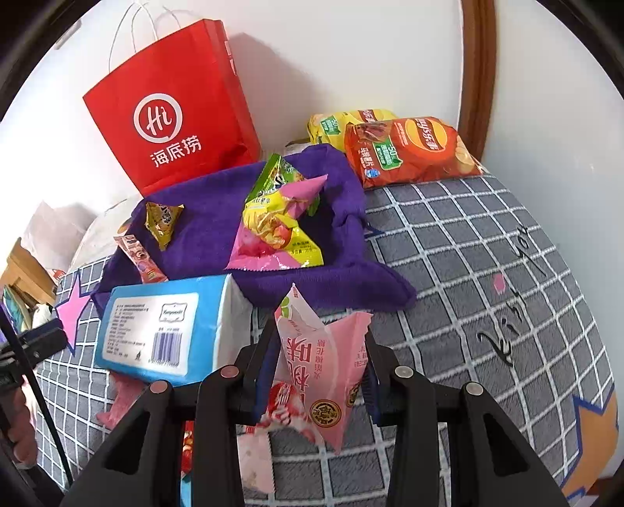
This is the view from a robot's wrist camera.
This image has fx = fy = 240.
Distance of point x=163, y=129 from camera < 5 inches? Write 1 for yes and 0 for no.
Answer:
0
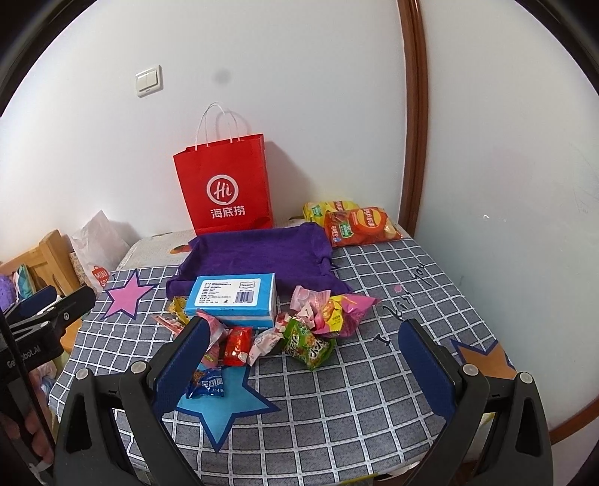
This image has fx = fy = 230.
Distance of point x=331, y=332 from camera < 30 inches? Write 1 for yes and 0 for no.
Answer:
1
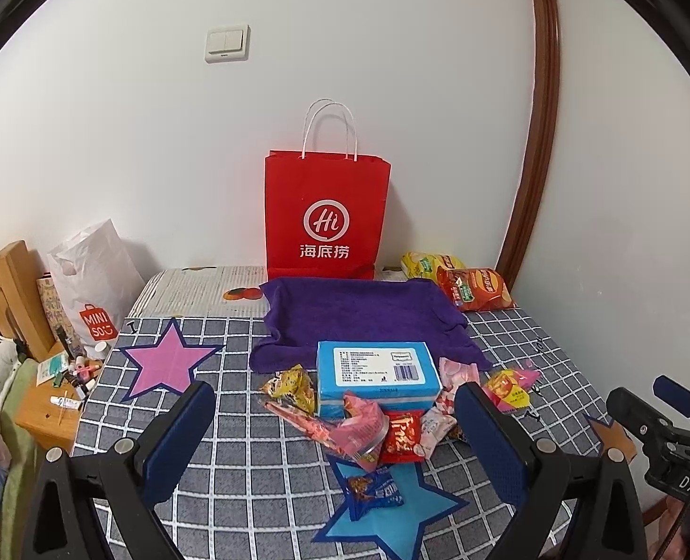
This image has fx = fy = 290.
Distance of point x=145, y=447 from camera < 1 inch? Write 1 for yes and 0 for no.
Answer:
0
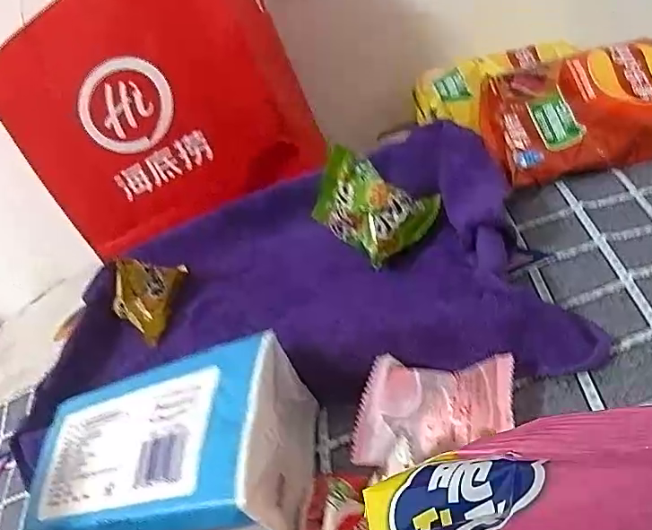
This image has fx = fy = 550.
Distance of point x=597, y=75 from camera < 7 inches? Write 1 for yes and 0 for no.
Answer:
0
